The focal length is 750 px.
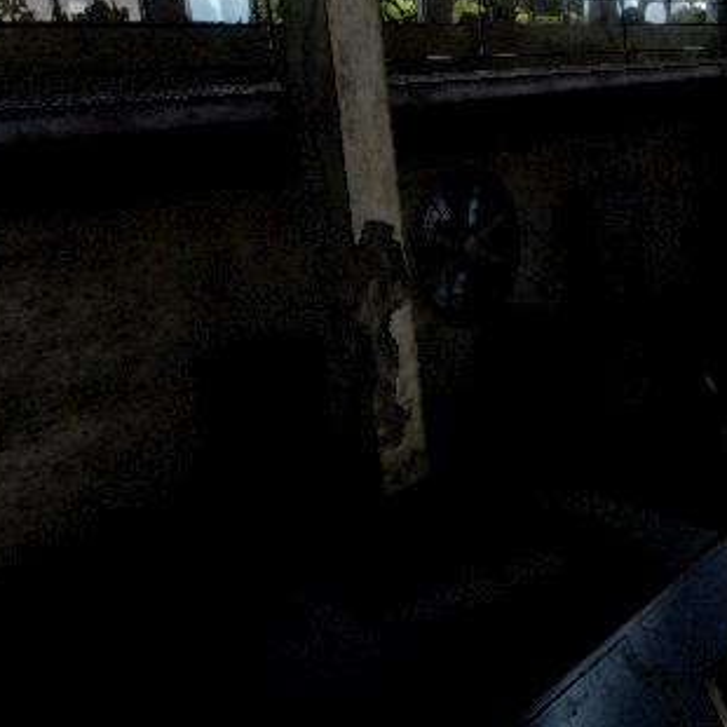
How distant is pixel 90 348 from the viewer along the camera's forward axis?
22.4 feet

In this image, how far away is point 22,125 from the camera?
3.88 metres

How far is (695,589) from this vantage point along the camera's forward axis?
326 cm

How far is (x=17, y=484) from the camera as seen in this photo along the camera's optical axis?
6.57 m

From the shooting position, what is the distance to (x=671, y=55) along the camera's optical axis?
1342 centimetres

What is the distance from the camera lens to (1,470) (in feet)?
21.2

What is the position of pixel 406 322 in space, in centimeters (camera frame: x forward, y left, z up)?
(533, -28, 32)

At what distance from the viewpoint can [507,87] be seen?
265 inches

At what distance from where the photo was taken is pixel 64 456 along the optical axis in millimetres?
6833

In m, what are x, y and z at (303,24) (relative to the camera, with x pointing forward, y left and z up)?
(4.66, 0.40, 2.24)

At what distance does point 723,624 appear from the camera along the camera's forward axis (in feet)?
10.8
